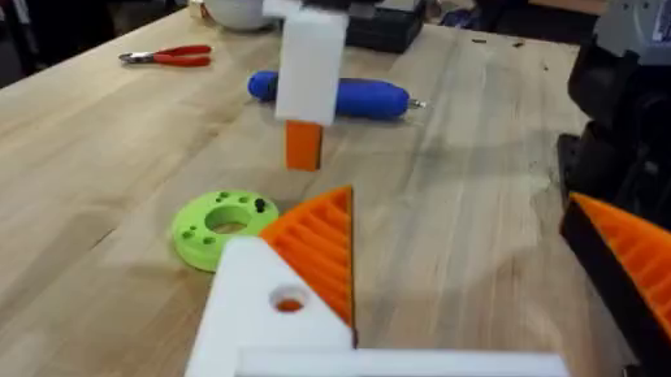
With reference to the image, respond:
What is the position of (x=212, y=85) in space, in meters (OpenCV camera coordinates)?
(-0.172, -0.145, 0.665)

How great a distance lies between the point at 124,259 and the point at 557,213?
39.7 centimetres

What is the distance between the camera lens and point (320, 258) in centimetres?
15.7

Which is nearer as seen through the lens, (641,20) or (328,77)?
(328,77)

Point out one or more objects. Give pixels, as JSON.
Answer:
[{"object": "green ring", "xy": [224, 224]}]

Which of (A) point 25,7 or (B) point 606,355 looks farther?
(A) point 25,7

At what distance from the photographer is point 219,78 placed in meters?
0.682

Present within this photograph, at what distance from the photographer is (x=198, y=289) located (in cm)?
36.6

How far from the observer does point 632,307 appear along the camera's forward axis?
153 mm

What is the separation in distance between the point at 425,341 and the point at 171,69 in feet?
1.823

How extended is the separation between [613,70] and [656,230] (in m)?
0.280

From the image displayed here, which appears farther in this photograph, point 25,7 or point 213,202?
point 25,7

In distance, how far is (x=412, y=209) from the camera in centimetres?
45.5

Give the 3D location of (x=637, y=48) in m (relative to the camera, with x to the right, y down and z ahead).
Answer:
(0.236, -0.109, 0.362)

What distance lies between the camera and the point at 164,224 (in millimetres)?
424

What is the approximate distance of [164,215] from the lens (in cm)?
43.4

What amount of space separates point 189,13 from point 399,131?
1.845 feet

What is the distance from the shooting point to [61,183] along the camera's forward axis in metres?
0.467
